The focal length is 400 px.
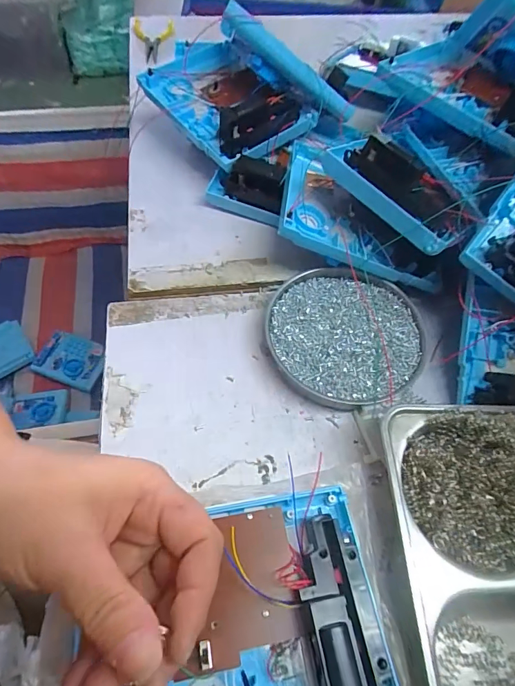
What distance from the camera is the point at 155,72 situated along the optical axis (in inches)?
17.69

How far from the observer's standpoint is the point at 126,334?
36.1 centimetres

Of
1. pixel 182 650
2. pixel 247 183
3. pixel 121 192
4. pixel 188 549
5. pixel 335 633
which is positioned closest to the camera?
pixel 182 650

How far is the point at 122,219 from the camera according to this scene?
1215 millimetres

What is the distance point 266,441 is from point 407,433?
0.342 ft

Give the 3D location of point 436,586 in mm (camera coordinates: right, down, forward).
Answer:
(108, 147, 243)

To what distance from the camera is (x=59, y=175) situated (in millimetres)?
1062

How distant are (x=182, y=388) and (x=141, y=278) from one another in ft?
0.384

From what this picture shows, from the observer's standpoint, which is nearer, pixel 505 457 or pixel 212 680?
pixel 212 680

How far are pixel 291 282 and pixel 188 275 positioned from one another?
3.87 inches

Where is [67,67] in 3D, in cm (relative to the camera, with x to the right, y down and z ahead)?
(-81.0, -117.5, 171.9)

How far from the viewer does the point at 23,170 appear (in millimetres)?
1037

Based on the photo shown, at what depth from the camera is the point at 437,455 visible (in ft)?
0.905

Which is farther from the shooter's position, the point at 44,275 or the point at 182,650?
the point at 44,275

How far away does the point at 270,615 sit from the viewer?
8.86 inches

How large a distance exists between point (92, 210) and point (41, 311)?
41.7 centimetres

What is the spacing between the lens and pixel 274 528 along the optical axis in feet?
0.812

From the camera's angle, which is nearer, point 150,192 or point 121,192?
point 150,192

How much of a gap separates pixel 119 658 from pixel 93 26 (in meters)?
2.132

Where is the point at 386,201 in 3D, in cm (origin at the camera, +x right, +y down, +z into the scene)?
(10.6, -11.6, 33.1)

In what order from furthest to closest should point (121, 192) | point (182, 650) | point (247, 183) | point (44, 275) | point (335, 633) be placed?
point (44, 275), point (121, 192), point (247, 183), point (335, 633), point (182, 650)

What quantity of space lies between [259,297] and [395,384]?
0.491 ft

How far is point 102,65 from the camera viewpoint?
5.547 ft
